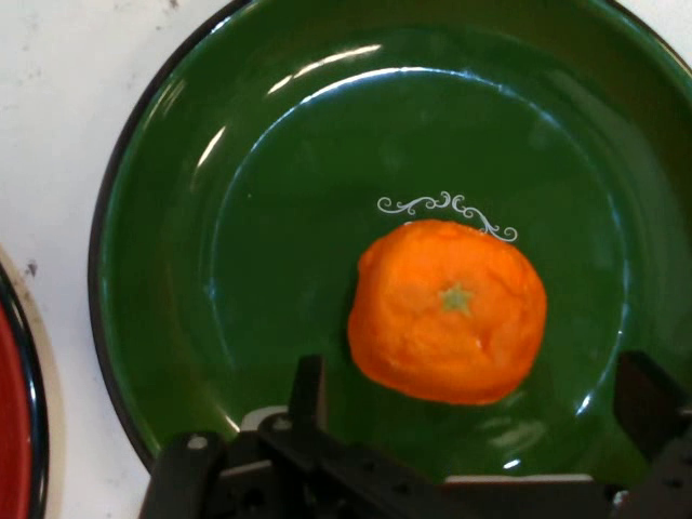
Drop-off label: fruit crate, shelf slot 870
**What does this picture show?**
It shows an orange citrus fruit on a glossy green plate, with black gripper fingers at the bottom of the view.

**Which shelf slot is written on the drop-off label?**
The label says shelf slot 870.

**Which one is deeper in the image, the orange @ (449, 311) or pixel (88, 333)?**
pixel (88, 333)

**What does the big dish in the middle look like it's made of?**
It looks like enamel-coated metal or glazed ceramic, with a hard, shiny surface.

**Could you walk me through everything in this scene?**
A bright orange citrus fruit with a small greenish star-shaped stem mark rests on a shiny green plate with a dark rim and a white scroll design. The plate is on a scuffed white surface, and the edge of a red dish with a dark rim shows at the left. Black gripper parts reach in along the bottom.

